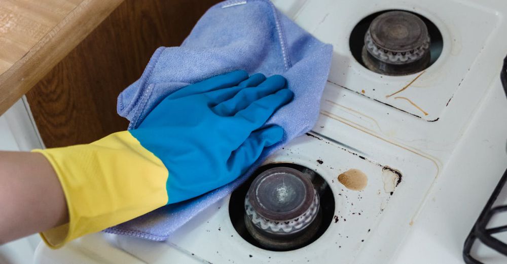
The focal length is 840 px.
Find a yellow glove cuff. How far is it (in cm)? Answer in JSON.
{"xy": [105, 184], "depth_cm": 75.3}
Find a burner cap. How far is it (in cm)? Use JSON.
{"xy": [396, 44], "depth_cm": 89.2}
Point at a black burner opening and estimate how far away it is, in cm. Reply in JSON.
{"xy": [241, 206], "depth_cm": 83.5}
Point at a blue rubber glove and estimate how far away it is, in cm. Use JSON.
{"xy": [167, 154], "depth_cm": 80.2}
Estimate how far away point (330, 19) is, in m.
0.955
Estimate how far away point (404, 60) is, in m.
0.898
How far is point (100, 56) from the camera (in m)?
1.059
